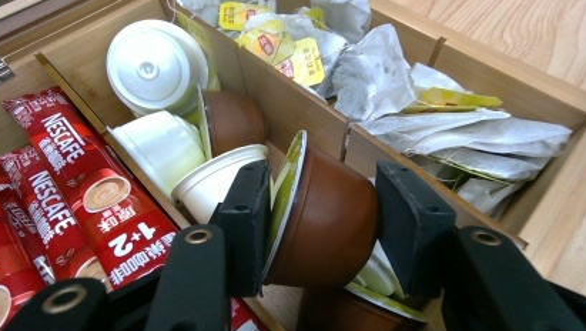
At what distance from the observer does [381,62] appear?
0.148 meters

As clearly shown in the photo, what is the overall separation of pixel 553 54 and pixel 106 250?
322 millimetres

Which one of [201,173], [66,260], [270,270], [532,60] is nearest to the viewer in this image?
[270,270]

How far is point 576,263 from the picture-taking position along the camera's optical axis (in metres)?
0.163

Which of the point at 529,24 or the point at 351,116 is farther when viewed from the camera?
the point at 529,24

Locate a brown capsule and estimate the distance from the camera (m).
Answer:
(325, 223), 0.076 m

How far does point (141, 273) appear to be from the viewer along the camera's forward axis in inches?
3.47

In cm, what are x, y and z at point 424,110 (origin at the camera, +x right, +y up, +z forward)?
(5.5, 2.3, 13.0)

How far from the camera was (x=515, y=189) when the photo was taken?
122mm

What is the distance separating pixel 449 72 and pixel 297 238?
4.88 inches

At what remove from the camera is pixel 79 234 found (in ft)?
0.342

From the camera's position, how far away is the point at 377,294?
104mm

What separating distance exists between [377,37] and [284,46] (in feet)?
0.161

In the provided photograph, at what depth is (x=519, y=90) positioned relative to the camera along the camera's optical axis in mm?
133

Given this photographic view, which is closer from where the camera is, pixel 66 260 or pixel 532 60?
pixel 66 260

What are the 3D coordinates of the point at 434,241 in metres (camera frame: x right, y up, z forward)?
(0.030, -0.016, 0.065)

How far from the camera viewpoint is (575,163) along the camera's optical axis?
10.9 centimetres

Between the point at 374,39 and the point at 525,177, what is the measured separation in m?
0.091
